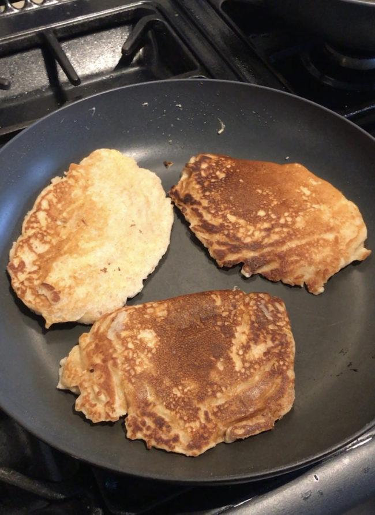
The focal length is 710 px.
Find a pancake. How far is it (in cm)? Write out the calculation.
Location: (187, 369)
Opposite edges: (59, 381), (293, 359)
Size in the image = √((293 - 59)² + (381 - 359)²) = 235 px
Physical size ≈ 15.8 cm
Depth = focal length · physical size / size in the image = 710 · 15.8 / 235 = 47.7 cm
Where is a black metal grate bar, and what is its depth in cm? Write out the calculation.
Location: (61, 56)
Opposite edges: (45, 30), (78, 85)
Size in the image = √((78 - 45)² + (85 - 30)²) = 64 px
Physical size ≈ 5.4 cm
Depth = focal length · physical size / size in the image = 710 · 5.4 / 64 = 59.9 cm
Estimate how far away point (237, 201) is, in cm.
55.5
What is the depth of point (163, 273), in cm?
54.1
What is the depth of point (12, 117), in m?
0.633
